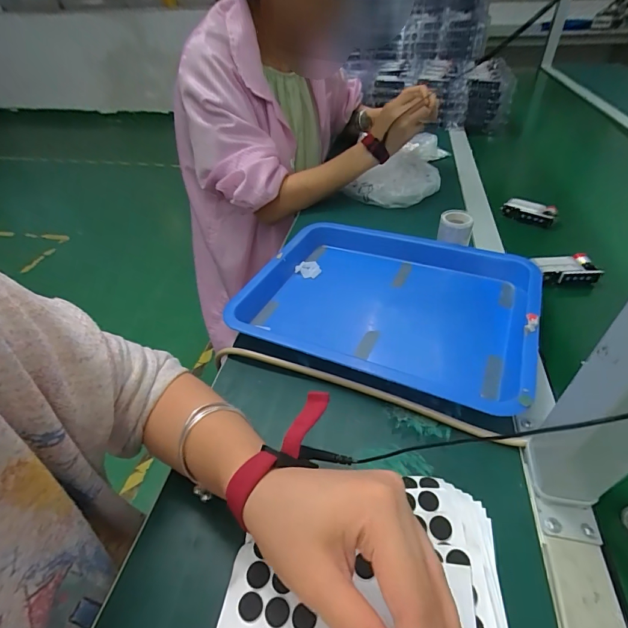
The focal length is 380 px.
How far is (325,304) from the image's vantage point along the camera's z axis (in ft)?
1.598

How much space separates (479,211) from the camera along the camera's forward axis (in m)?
0.801

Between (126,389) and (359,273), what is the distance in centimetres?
33.6

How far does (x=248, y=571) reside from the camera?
245mm

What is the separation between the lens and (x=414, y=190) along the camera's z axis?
657 millimetres

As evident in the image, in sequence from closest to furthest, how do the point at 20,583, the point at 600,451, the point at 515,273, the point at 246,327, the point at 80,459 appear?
1. the point at 20,583
2. the point at 600,451
3. the point at 80,459
4. the point at 246,327
5. the point at 515,273

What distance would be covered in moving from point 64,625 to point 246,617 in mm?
123

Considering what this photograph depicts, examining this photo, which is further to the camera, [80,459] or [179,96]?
[179,96]

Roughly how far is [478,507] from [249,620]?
18.2 cm

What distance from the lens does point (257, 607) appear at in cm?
23.3

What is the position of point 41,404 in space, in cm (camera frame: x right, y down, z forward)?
(-16.9, 5.6, 23.3)

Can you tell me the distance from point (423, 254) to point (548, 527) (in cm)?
35.2

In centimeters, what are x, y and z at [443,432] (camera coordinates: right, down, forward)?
(11.8, 10.7, 34.2)

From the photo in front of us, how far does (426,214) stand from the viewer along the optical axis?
67.6 cm

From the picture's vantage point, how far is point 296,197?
0.700 metres

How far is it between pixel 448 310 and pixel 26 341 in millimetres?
416

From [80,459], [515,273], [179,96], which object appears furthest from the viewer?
[179,96]

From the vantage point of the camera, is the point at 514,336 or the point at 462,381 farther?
the point at 514,336

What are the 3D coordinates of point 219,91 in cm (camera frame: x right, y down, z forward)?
(-15.6, -36.8, 62.0)

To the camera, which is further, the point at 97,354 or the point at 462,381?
the point at 462,381

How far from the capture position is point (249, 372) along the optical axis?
1.381 feet

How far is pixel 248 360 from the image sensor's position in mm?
416

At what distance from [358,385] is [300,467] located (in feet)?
0.580
